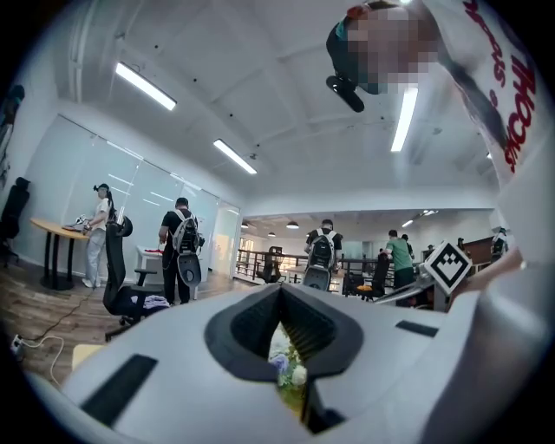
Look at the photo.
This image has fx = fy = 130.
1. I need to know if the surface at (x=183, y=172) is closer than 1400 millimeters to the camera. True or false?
False
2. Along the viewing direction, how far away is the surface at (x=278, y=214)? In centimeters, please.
370.6 centimeters
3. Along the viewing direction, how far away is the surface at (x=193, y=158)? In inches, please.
107.1 inches
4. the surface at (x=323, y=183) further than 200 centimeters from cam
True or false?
True
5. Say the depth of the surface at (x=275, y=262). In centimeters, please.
299.5 centimeters
